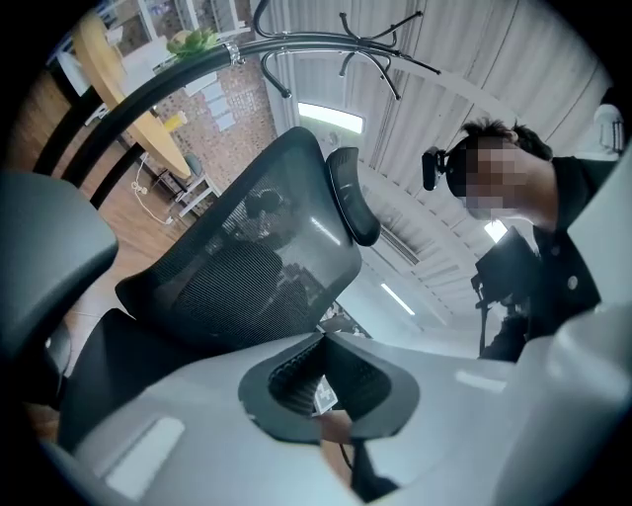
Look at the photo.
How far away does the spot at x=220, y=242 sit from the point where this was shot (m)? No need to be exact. 0.2 metres.
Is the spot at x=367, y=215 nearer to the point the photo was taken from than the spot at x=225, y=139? Yes.
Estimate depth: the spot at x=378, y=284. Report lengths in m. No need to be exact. 3.9 metres.
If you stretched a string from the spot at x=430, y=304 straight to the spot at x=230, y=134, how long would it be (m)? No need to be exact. 5.0 metres.
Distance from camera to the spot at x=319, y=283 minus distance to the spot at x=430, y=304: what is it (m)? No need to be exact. -2.4 metres.
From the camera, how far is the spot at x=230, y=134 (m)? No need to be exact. 1.7 metres.
